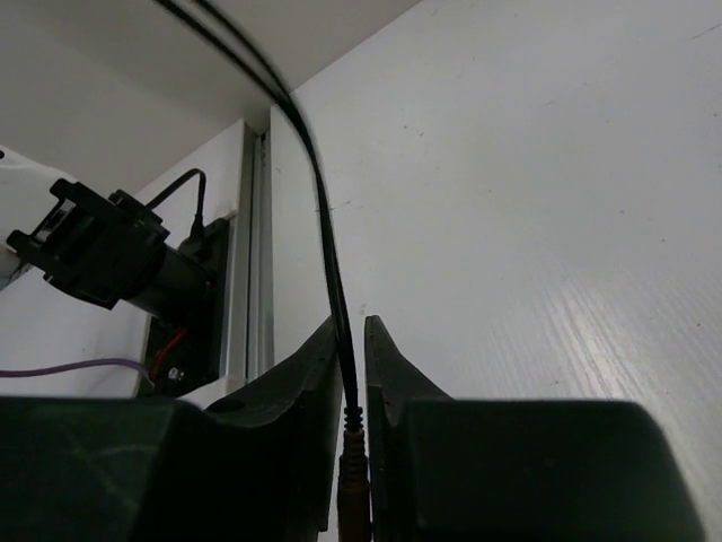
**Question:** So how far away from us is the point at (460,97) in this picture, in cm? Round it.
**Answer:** 40 cm

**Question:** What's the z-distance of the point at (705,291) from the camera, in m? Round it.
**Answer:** 0.22 m

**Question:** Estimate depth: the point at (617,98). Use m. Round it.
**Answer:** 0.30 m

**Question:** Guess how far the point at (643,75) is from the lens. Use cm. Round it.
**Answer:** 30 cm

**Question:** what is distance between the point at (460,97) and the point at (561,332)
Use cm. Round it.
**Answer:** 24 cm

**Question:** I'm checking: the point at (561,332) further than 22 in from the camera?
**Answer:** no

